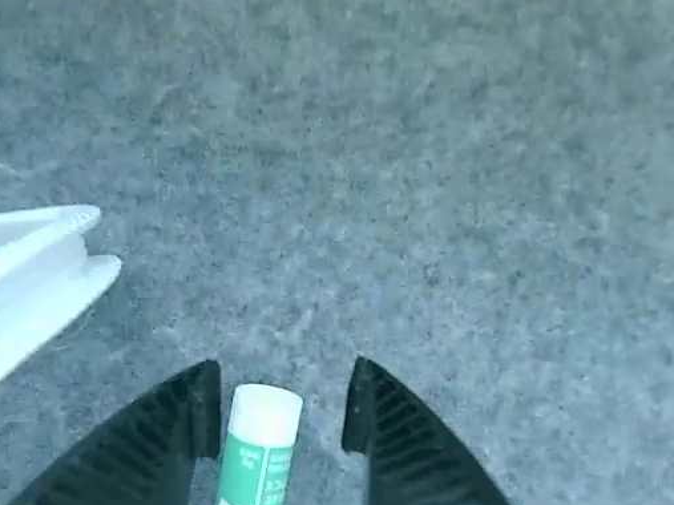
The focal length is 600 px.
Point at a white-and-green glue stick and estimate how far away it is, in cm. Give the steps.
Position in the image: (251, 492)
Endpoints: (218, 481), (284, 493)
Size in the image = sqrt((284 - 218)**2 + (493 - 481)**2) = 67 px
Real size ~ 1.9 cm
Distance = focal length * real size / size in the image = 600 * 1.9 / 67 = 17.0 cm
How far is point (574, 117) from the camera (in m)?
0.171
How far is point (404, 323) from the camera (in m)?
0.176
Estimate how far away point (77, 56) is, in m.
0.188
